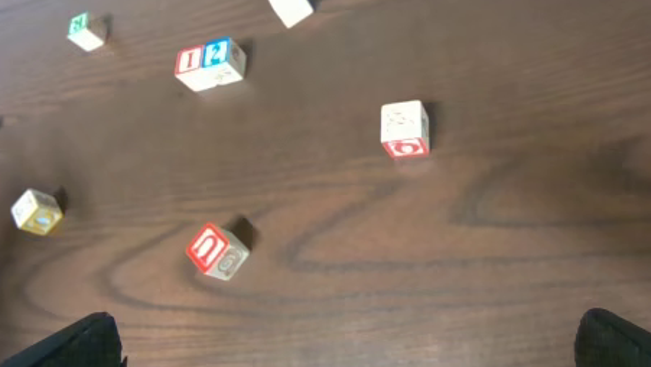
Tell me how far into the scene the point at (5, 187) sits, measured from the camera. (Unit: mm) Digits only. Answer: 548
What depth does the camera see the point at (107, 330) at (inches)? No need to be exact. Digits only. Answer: 4
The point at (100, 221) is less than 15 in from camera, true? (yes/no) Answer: no
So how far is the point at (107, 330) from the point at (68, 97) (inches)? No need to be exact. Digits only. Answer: 22
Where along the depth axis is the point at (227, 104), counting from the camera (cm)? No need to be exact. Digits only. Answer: 45
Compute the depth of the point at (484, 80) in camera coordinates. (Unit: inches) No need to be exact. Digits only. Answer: 14
